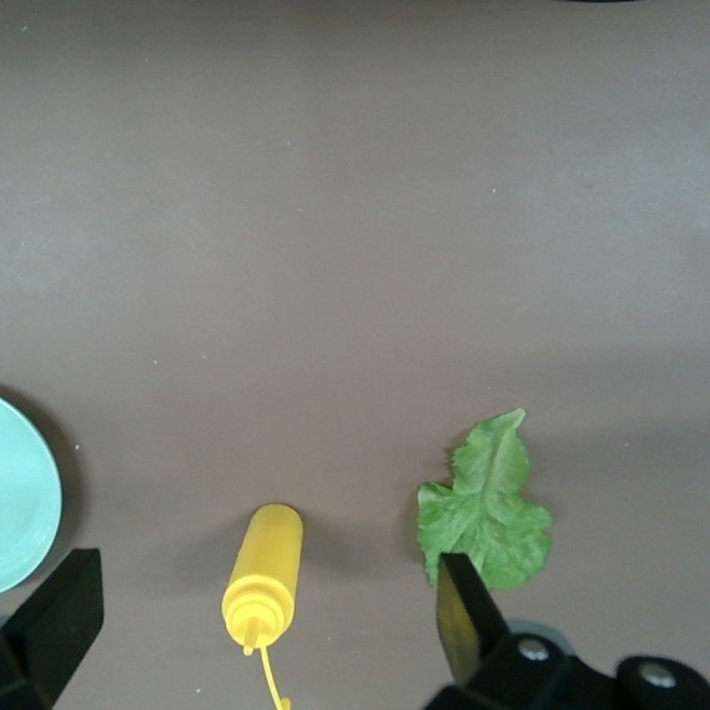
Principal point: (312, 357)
Input: Output the position of the yellow squeeze bottle minus the position of the fingertips, along camera axes x right, y down, z forward, in metres.
Output: (-0.024, 0.098, 0.197)
Input: From the gripper's fingertips, what is the position of the leaf, in metres? Axes: x right, y down, z forward.
Output: (0.155, 0.078, 0.324)
